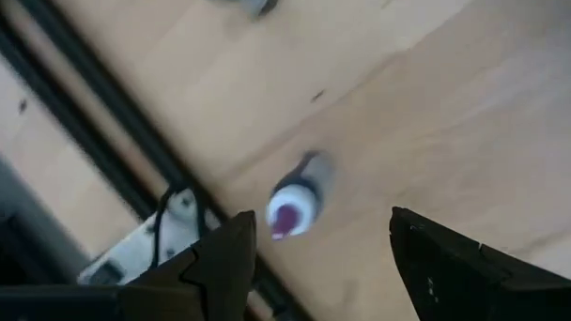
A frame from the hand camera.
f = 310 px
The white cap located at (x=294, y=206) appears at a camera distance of 0.183 meters.
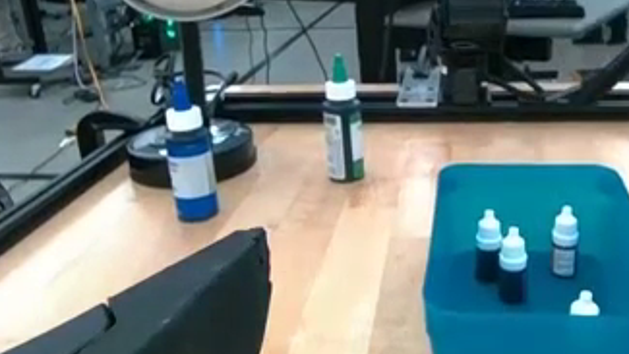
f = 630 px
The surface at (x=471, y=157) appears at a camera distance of 0.644 meters.
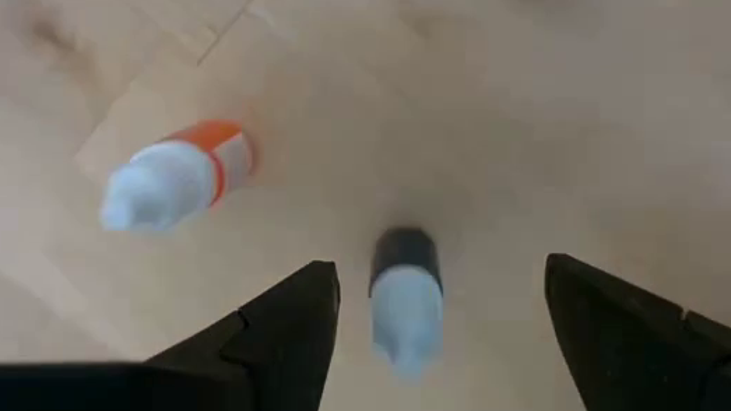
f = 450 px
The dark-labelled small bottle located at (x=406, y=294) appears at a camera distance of 0.113 meters.
